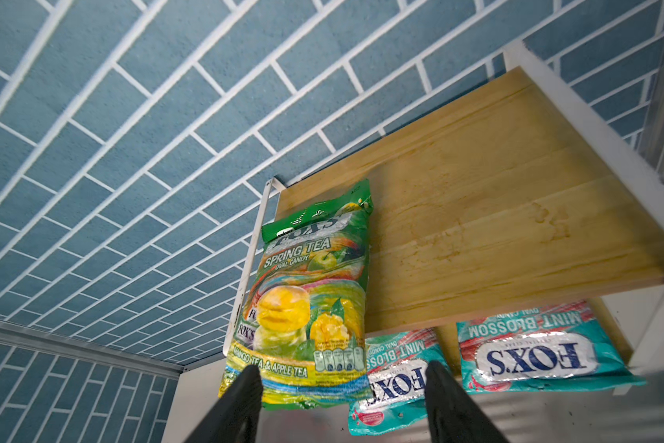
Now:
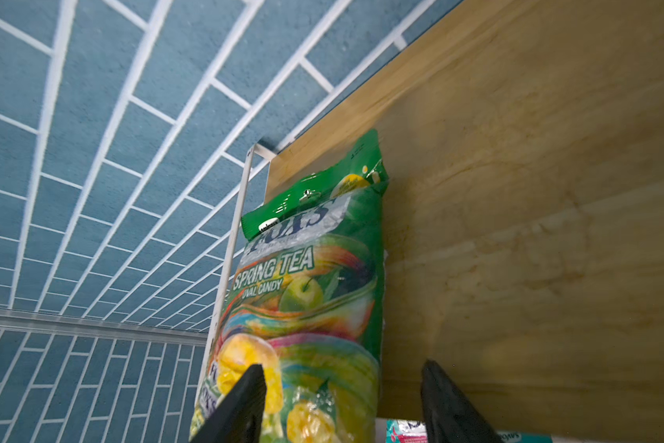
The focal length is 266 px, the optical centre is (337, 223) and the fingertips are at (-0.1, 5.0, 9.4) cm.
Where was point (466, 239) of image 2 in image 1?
[412, 239]
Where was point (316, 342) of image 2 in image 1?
[333, 282]
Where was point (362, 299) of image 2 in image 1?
[358, 263]
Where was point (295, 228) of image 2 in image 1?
[313, 230]
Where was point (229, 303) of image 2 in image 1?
[261, 275]
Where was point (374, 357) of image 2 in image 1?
[364, 291]
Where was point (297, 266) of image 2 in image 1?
[319, 247]
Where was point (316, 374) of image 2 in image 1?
[334, 296]
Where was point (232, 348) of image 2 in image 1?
[270, 296]
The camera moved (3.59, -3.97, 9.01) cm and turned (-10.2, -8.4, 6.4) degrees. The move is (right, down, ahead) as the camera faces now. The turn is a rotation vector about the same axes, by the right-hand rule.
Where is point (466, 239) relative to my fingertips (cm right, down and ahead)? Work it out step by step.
Match in image 1: (412, 239)
Lens distortion: small
Without the rotation = (412, 239) rotated by (10.2, 8.4, -6.4) degrees = (456, 180)
Parallax in y = 180 - 239 = -59 px
Pixels from centre = 180 - 223 = -43 px
Depth = (focal length * move down - pixels from centre * move ahead) / parallax = (266 * (-3.97) - (-43) * 9.01) / (-59) = (-1056.02 - (-387.43)) / (-59) = -668.59 / (-59) = 11.3 cm
Right of the camera = (x - centre x) * depth / focal length = (466 - 337) * 11.3 / 266 = 5.5 cm
Down from the camera = (y - centre y) * depth / focal length = (239 - 223) * 11.3 / 266 = 0.7 cm
Offset = (right, down, depth) - fingertips = (5.5, 0.7, 11.3) - (-0.1, 5.0, 9.4) = (5.6, -4.3, 1.9) cm
Between the fingers? no
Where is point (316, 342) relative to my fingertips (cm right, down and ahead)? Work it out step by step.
Match in image 1: (333, 282)
Lens distortion: small
Without the rotation = (333, 282) rotated by (10.2, 8.4, -6.4) degrees = (376, 232)
Parallax in y = 232 - 342 = -110 px
Pixels from centre = 232 - 223 = 9 px
Depth = (focal length * move down - pixels from centre * move ahead) / parallax = (266 * (-3.97) - 9 * 9.01) / (-110) = (-1056.02 - 81.09) / (-110) = -1137.11 / (-110) = 10.3 cm
Right of the camera: about -0.8 cm
Down from the camera: about 4.3 cm
Offset = (right, down, depth) - fingertips = (-0.8, 4.3, 10.3) - (-0.1, 5.0, 9.4) = (-0.7, -0.7, 0.9) cm
Between the fingers? maybe
